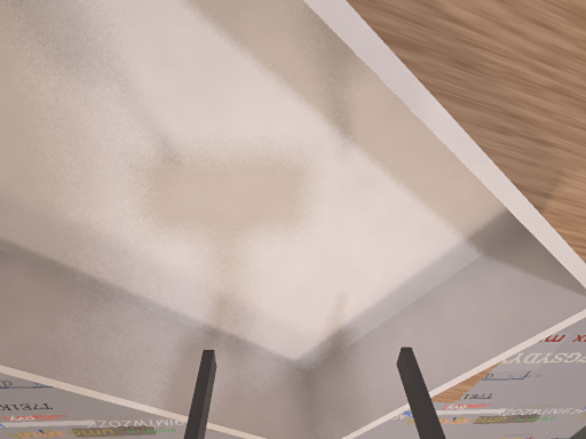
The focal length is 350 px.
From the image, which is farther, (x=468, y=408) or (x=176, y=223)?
(x=468, y=408)

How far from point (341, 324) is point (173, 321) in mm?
109

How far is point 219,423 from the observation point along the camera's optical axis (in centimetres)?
19.6

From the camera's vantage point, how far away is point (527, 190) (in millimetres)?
183

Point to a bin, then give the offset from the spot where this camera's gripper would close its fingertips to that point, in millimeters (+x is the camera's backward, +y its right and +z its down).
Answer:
(252, 217), offset (-52, -26, -50)

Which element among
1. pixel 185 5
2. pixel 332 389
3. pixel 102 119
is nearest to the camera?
pixel 185 5

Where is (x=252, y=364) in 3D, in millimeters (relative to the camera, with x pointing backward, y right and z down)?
(-240, -28, 99)

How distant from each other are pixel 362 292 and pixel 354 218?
0.06 metres

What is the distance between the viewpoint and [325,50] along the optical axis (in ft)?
0.44

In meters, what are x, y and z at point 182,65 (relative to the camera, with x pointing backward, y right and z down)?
(-0.133, -0.042, -0.058)

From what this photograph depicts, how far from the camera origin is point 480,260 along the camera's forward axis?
0.20 meters

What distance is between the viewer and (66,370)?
0.534 ft

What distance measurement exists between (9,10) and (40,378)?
0.15 m

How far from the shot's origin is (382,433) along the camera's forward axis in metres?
0.36

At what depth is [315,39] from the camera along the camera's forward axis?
13.1 cm

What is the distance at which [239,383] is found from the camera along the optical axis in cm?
22.2

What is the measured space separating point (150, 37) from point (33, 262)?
0.447ft

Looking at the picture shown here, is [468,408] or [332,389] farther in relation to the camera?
[468,408]
